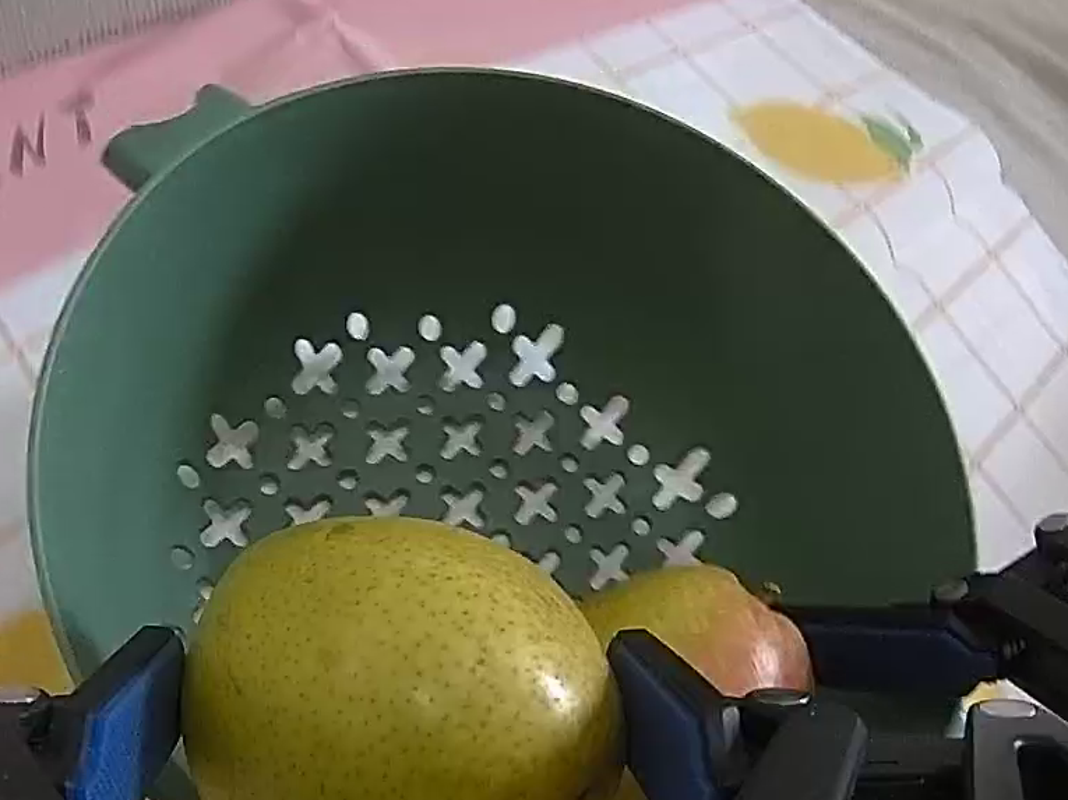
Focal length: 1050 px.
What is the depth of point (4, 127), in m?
0.318
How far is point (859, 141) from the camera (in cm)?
38.1
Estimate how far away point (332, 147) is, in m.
0.208
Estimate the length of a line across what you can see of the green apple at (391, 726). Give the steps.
Actual span ≈ 5.5 cm
Edge pixels: (183, 726), (620, 726)
Span in pixels = 620 − 183 = 437 px
